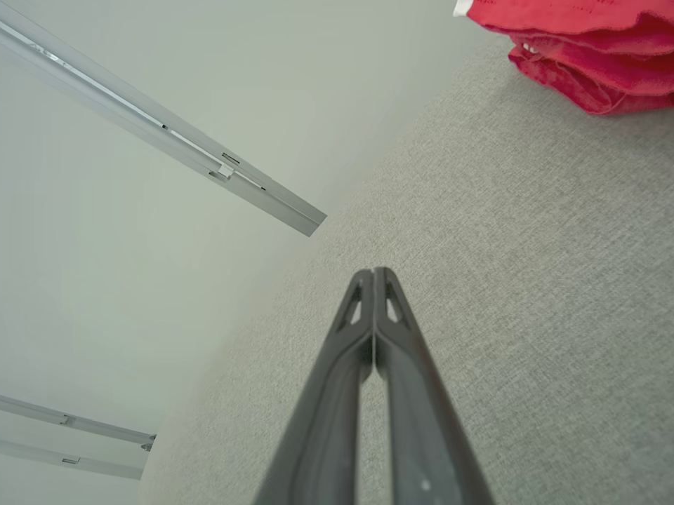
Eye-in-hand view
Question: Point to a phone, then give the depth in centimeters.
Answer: Phone not found.

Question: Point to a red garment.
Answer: x=628, y=49

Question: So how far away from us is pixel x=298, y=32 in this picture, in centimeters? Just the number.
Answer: 59.1

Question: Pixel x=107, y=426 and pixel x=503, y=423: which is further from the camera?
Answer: pixel x=107, y=426

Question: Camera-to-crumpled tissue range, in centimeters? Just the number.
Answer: No crumpled tissue in this image.

